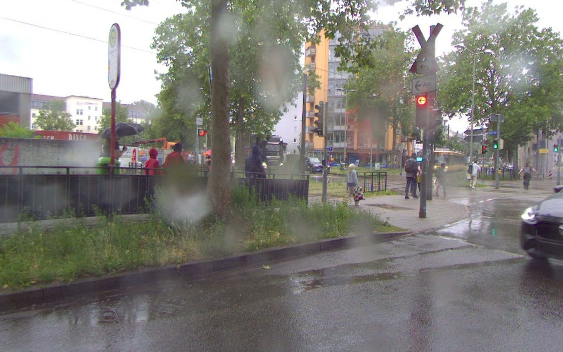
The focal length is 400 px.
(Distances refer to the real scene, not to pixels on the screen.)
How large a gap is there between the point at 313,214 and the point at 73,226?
15.5 ft

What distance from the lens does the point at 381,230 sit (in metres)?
7.83

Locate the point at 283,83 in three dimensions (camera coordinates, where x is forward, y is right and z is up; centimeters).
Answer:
(3070, 16, 690)

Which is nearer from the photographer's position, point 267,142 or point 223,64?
point 223,64

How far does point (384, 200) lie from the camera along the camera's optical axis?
45.8 feet

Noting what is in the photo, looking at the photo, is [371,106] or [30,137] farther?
[371,106]

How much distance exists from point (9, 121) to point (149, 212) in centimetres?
1361

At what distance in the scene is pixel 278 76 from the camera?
32.4m

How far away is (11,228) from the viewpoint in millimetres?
5314

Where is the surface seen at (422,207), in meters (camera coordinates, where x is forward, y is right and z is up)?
(12.27, 4.27, -0.91)

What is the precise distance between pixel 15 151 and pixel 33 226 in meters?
12.0

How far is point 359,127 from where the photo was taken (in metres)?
66.8

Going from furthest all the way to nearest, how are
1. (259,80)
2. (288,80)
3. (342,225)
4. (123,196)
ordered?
(288,80)
(259,80)
(342,225)
(123,196)

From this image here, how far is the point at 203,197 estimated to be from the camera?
6913 mm

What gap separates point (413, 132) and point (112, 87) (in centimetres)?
760

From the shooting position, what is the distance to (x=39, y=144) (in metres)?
16.4

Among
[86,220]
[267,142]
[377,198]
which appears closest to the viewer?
[86,220]

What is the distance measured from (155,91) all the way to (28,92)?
8.74 meters

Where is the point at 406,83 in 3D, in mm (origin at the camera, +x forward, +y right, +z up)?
(10825, 3379, 2408)

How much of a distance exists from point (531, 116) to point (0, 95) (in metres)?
38.2

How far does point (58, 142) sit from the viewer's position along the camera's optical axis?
1714 centimetres

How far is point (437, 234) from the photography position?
7958 millimetres

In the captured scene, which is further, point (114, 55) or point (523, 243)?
point (114, 55)
